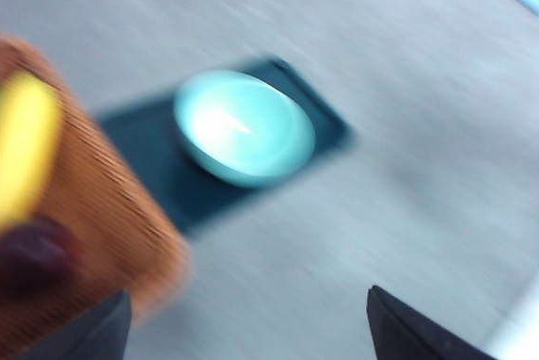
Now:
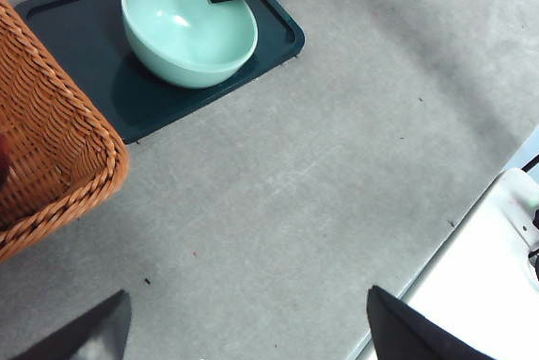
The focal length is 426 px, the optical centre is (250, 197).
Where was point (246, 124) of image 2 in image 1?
[297, 219]
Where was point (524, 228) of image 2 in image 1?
out of view
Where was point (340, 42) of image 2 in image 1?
[385, 136]
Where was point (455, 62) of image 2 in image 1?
[503, 150]
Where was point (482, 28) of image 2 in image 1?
[528, 115]
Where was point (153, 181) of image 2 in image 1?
[209, 277]
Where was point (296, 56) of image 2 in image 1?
[344, 150]
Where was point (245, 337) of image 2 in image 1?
out of view
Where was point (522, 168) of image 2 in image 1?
out of view
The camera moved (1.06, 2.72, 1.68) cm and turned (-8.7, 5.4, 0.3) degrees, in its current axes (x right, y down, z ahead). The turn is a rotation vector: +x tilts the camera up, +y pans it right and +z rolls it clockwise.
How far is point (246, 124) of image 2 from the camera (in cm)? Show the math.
Match in image 1: (297, 219)
Lens distortion: small
With the camera's turn undone = (297, 219) rotated by (8.7, -5.4, -0.3) degrees = (257, 154)
Disparity in y = 154 − 124 = 30 px
Pixels from centre = 154 − 197 = -43 px
Depth = (focal length × move down − pixels from centre × move ahead) / disparity = (426 × 2.72 − (-43) × 1.68) / 30 = (1158.72 − (-72.24)) / 30 = 1230.96 / 30 = 41.0 cm
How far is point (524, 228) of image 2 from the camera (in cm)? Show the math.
Match in image 1: out of view, so can't triangulate
Depth by eye ≈ 48.2 cm
